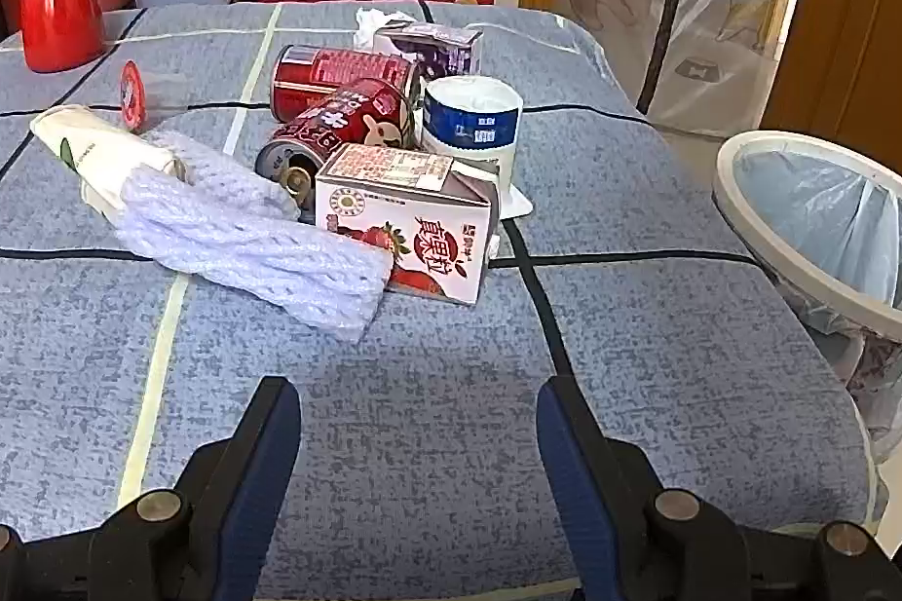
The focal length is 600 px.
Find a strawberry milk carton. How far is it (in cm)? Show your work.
Position in the image: (432, 208)
Opposite edges: (316, 203), (491, 236)
Size in the image = √((491 − 316)² + (236 − 203)²) = 178 px
True size ≈ 7.2 cm
Distance from the camera = focal length × true size / size in the image = 600 × 7.2 / 178 = 24.3 cm
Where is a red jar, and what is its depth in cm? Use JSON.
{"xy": [58, 11], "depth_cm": 43.3}
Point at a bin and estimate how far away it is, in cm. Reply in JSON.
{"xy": [886, 283], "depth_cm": 40.4}
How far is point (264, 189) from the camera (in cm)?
25.6
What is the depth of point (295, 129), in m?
0.277
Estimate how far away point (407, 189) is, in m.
0.230
